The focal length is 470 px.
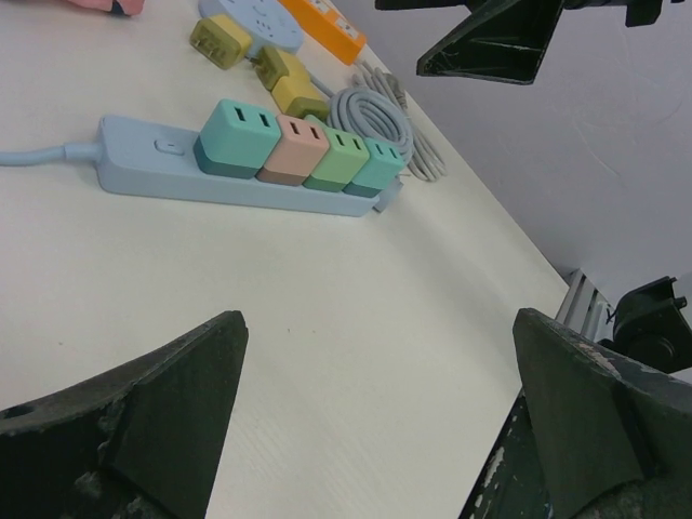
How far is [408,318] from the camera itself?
403 mm

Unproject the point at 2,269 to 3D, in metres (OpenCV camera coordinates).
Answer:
(-0.166, 0.005, 0.240)

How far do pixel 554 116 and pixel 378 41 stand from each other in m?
0.319

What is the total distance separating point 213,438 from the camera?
12.3 cm

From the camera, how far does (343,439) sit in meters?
0.295

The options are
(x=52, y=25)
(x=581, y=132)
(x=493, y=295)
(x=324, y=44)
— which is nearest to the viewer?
(x=52, y=25)

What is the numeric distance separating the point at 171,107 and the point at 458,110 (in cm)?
51.2

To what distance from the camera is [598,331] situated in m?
0.634

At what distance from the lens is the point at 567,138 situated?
681 millimetres

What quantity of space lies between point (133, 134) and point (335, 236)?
173 mm

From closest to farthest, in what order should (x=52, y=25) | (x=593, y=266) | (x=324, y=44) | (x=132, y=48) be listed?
(x=52, y=25) → (x=132, y=48) → (x=324, y=44) → (x=593, y=266)

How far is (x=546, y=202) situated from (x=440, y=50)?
0.507 meters

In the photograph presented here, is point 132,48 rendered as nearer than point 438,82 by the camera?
Yes

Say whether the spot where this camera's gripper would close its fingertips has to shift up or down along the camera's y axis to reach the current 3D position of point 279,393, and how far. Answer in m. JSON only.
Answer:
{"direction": "down", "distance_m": 0.062}

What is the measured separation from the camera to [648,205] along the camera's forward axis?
25.58 inches

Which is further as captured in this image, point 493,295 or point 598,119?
point 598,119

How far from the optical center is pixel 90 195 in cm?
29.3

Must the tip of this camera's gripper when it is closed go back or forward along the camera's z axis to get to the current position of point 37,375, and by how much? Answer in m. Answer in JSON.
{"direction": "forward", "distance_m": 0.073}

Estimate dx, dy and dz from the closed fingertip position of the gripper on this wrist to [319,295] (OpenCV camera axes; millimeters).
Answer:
(-30, 8, 207)

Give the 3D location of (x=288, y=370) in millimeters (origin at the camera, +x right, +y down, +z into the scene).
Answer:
(-36, 70, 301)

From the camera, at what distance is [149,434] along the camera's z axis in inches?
3.60

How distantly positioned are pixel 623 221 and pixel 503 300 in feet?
0.997

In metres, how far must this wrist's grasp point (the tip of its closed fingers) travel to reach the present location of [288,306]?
0.190

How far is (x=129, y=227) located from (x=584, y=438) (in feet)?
0.910

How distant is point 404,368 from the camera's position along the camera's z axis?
0.365 m

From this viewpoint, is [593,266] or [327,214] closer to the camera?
[327,214]

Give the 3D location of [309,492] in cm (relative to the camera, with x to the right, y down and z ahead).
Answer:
(-2.0, 13.1, 26.3)
